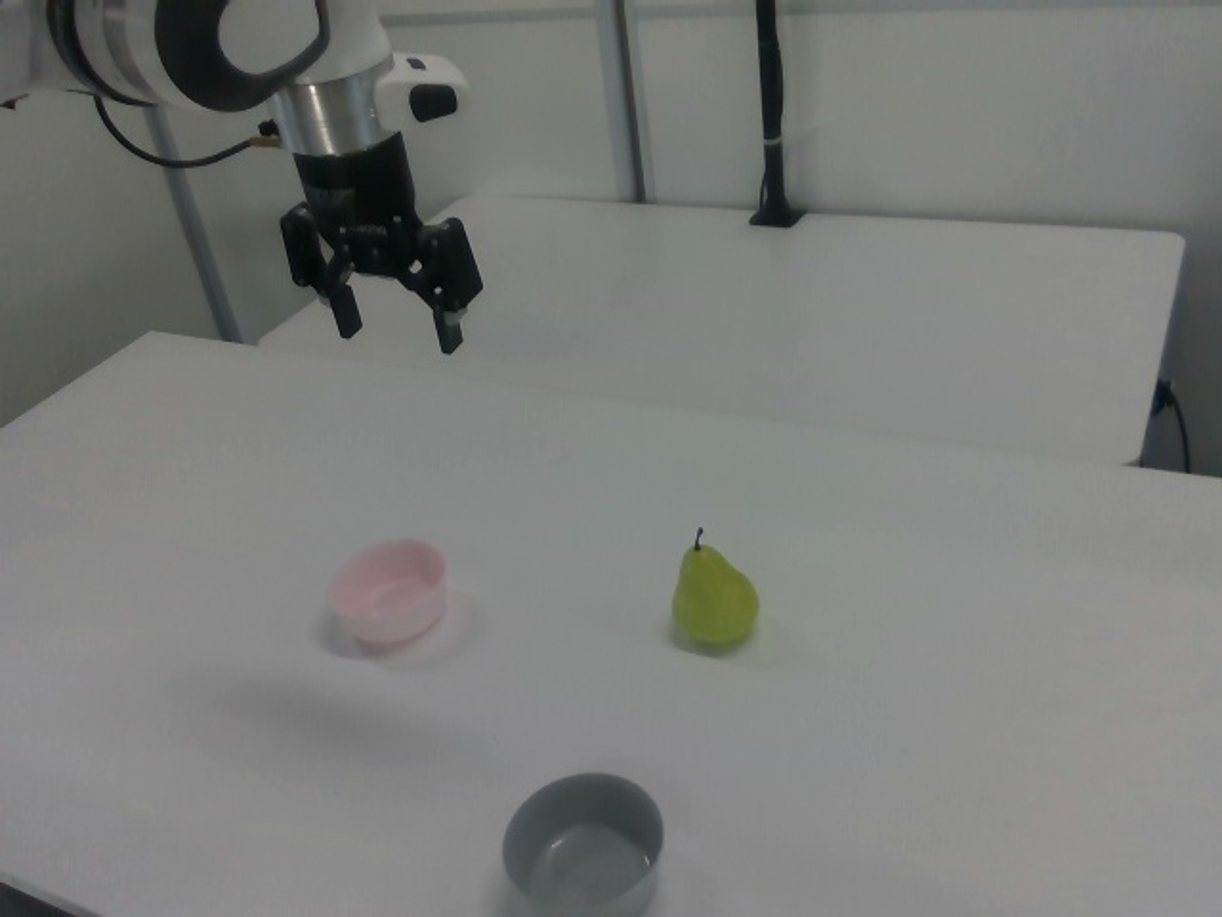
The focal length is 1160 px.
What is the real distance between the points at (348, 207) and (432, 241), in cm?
6.1
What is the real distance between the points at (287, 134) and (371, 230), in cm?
9.2
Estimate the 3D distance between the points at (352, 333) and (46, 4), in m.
0.316
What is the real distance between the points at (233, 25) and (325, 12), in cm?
7.9
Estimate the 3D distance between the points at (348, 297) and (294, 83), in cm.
19.8
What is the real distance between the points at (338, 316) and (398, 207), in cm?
12.7
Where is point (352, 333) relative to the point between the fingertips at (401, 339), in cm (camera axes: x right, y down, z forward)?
-4.1, -0.6, 1.3
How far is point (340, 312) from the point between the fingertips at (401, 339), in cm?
5.1
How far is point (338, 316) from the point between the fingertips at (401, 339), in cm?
5.1
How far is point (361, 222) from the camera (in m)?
0.795
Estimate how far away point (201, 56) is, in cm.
63.7
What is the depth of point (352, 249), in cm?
83.4
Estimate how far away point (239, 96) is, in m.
0.665
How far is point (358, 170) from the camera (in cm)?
77.4
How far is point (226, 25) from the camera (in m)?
0.635
